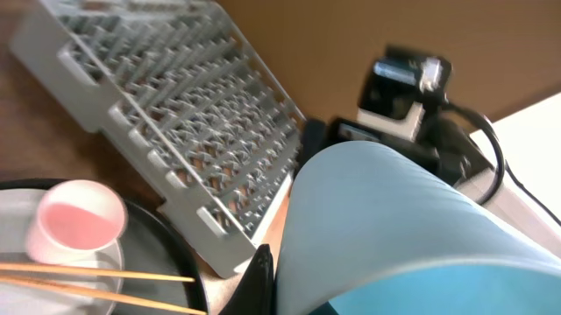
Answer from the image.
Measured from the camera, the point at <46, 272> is 30.5 cm away.
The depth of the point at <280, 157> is 72.0 cm.
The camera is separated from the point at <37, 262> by 30.5 cm.
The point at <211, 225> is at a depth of 43.7 cm.
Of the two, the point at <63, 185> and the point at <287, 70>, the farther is the point at <287, 70>.
